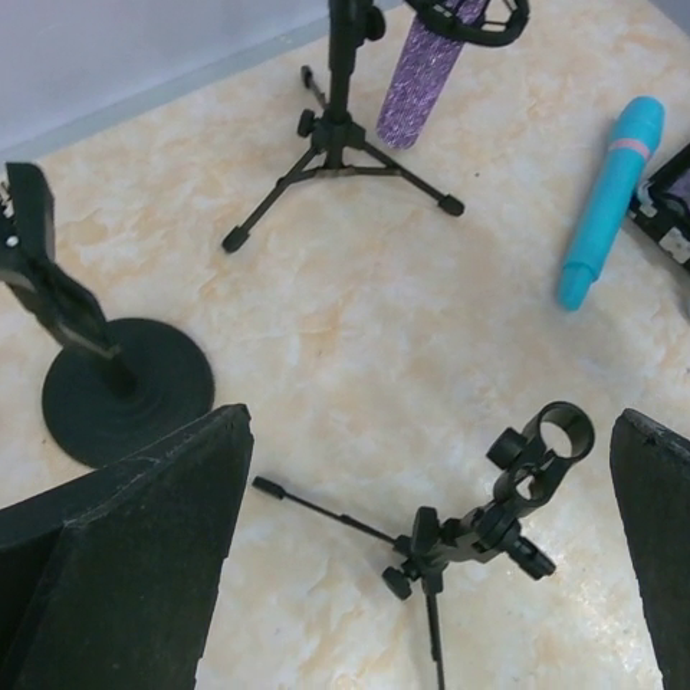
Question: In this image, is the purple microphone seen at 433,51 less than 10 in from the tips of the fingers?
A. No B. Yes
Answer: A.

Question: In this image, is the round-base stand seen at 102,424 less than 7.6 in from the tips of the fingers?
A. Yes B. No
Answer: B.

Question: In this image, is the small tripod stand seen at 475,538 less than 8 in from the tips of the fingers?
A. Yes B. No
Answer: A.

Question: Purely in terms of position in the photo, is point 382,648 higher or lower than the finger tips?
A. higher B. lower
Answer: B.

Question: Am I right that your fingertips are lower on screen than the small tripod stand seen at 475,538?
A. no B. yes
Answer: A.

